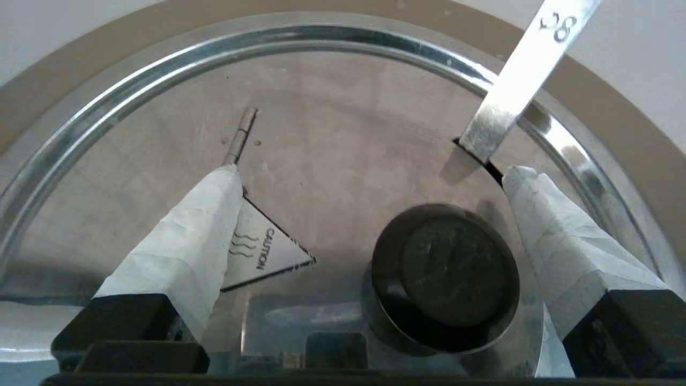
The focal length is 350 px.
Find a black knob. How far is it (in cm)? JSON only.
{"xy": [444, 278], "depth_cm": 9.9}
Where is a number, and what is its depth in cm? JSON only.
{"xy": [564, 30], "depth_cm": 11.5}
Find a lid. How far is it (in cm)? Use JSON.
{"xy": [333, 154], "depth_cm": 14.4}
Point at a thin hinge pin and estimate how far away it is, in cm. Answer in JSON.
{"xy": [239, 136], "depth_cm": 14.6}
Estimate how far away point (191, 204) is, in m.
0.09
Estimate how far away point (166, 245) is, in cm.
7.5
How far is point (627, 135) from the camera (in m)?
0.16
